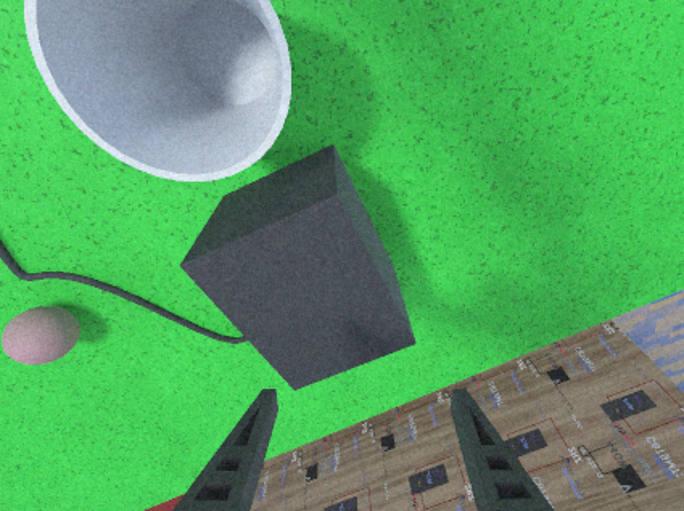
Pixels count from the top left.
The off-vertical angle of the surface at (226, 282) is 90 deg.
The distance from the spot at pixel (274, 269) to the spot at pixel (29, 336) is 19 centimetres.
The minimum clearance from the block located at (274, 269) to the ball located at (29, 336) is 14 centimetres.
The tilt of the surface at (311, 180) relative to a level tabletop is 90 deg.
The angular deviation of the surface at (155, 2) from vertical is 8 deg.
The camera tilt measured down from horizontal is 57 deg.
